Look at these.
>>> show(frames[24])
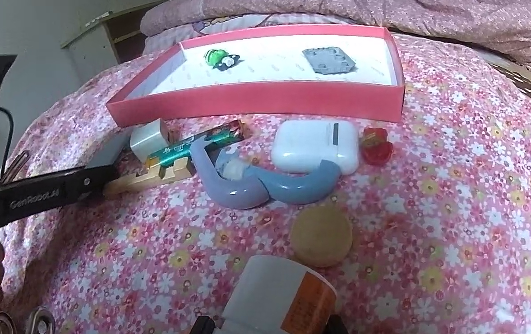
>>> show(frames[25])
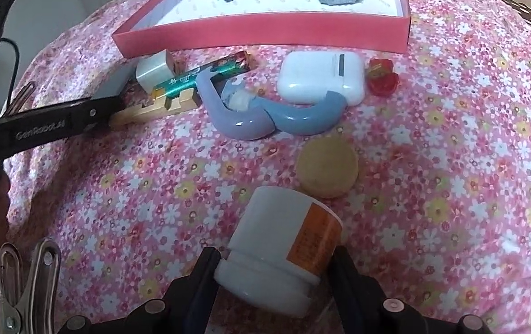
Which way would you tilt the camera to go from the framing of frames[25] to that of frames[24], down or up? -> up
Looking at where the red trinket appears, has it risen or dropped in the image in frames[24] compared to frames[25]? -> dropped
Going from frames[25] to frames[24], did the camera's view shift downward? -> no
